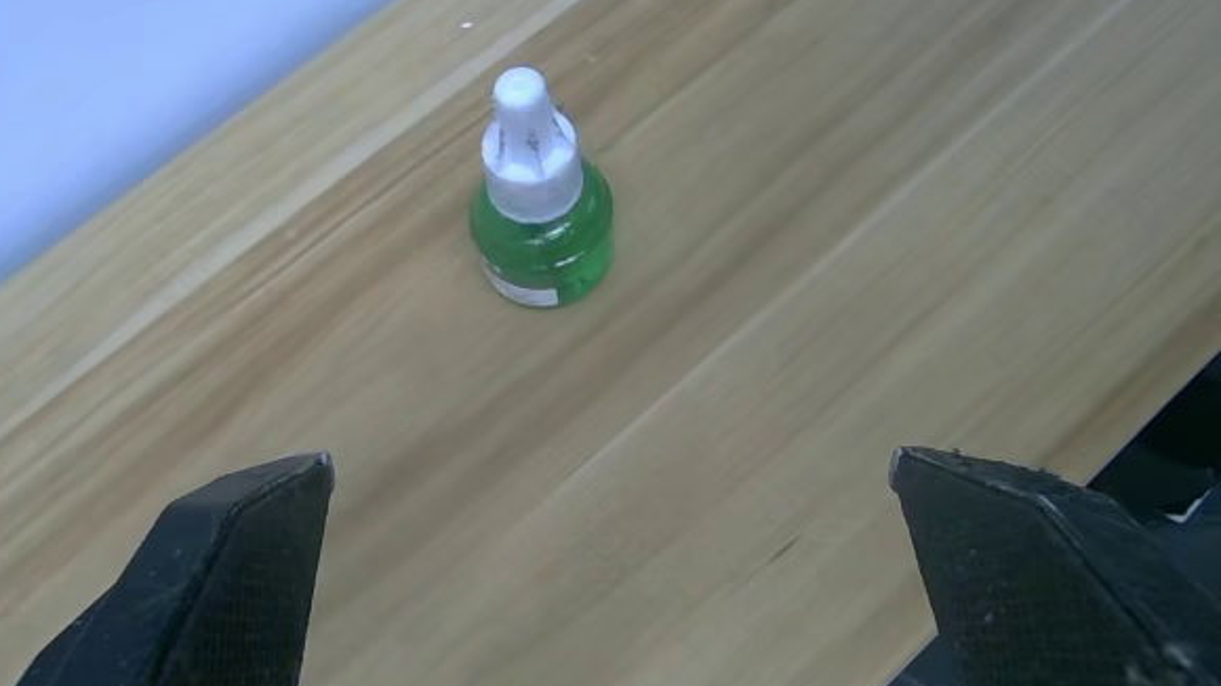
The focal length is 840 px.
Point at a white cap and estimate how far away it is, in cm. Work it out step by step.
Location: (531, 152)
Edges: (517, 67), (541, 221)
Size in pixels = √((541 − 517)² + (221 − 67)²) = 156 px
Actual size ≈ 4.2 cm
Distance = focal length × actual size ÷ size in pixels = 840 × 4.2 ÷ 156 = 22.6 cm
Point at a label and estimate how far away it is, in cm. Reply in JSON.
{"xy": [531, 297], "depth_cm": 26.1}
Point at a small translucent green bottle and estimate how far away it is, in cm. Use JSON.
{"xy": [539, 215], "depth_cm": 23.2}
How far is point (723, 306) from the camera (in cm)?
26.6
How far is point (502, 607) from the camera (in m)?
0.242
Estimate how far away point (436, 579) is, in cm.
24.8
